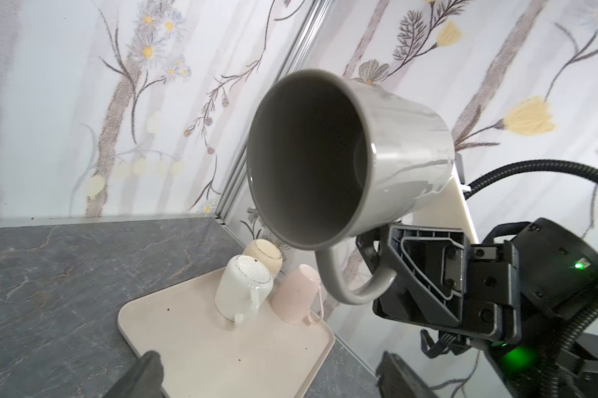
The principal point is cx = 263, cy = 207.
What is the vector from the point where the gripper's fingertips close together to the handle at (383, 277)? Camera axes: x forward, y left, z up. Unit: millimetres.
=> (79, -70, 10)
